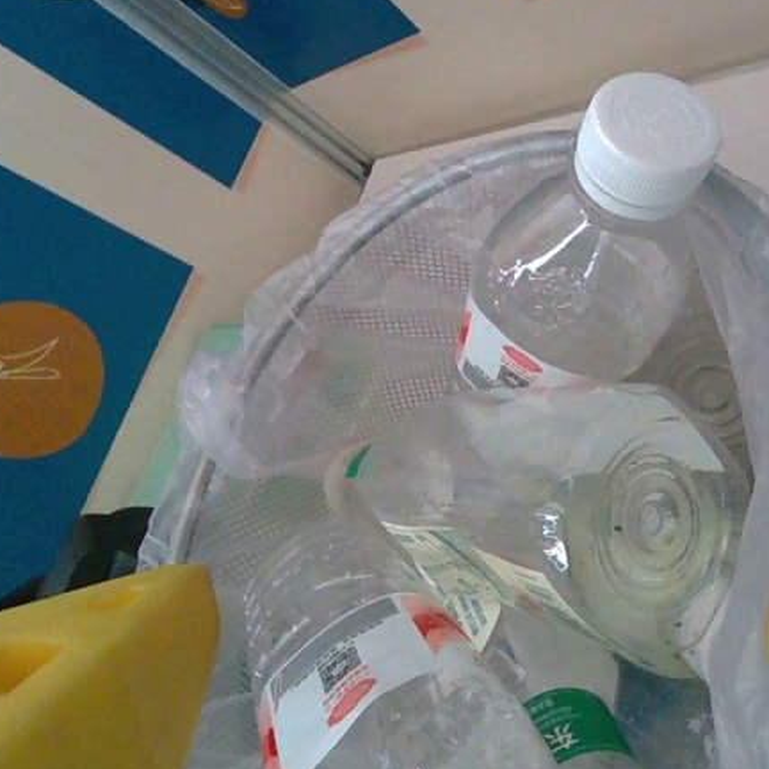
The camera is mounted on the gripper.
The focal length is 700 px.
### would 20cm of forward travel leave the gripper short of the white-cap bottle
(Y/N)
N

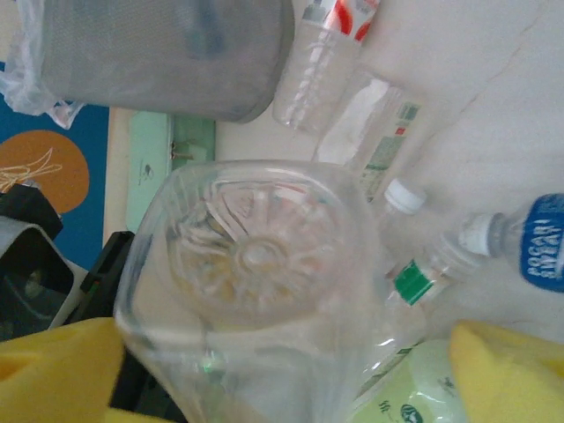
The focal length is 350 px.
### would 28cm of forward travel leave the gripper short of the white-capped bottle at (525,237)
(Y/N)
N

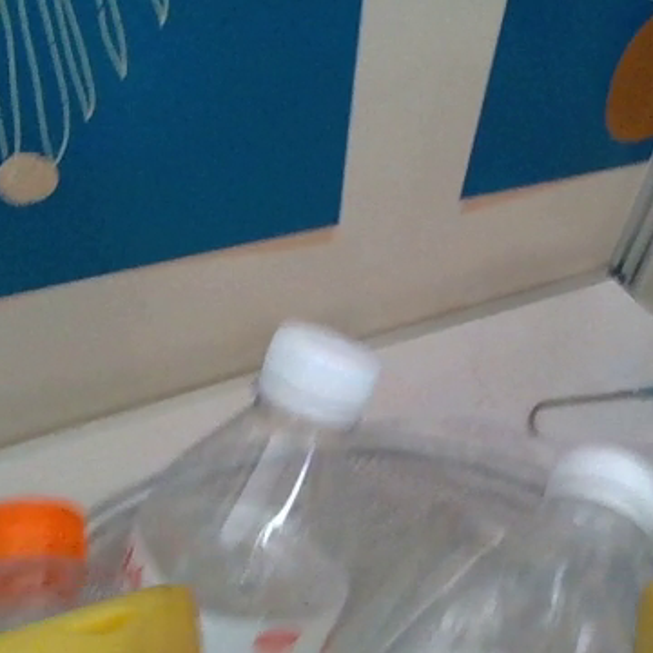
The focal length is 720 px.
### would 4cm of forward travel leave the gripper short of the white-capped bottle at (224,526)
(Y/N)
Y

